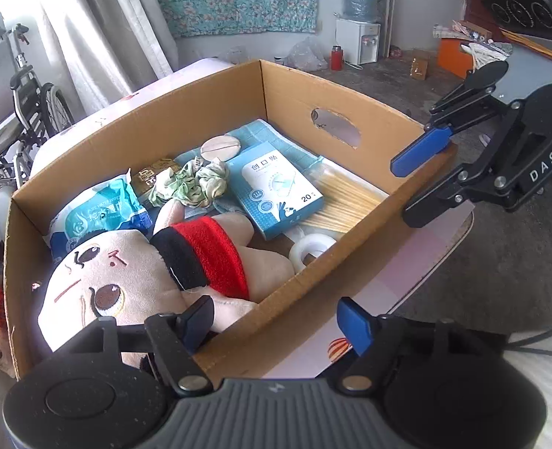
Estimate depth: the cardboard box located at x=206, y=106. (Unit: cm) 35.0 cm
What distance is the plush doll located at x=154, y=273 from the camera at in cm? 16.8 cm
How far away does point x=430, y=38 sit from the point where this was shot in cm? 208.9 cm
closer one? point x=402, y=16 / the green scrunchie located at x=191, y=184 The green scrunchie located at x=191, y=184
